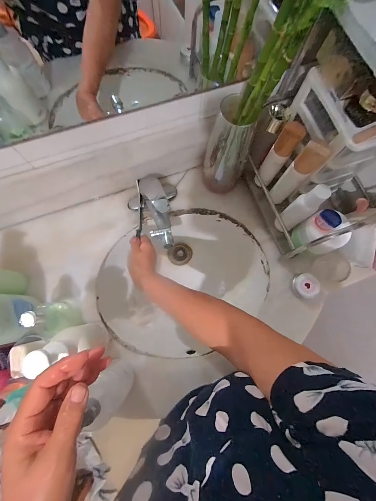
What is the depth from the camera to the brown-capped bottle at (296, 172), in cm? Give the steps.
Edge pixels: (324, 145), (271, 199)
Actual size across the view ~ 14.8 cm
Size in the image = sqrt((324 - 271)**2 + (199 - 145)**2) = 76 px
Focal length ~ 220 px
Distance from the camera = focal length * actual size / size in the image = 220 * 14.8 / 76 = 42.8 cm
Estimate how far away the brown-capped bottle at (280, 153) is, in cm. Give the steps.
Edge pixels: (299, 122), (257, 185)
Actual size across the view ~ 15.5 cm
Size in the image = sqrt((299 - 257)**2 + (185 - 122)**2) = 76 px
Distance from the camera = focal length * actual size / size in the image = 220 * 15.5 / 76 = 44.9 cm
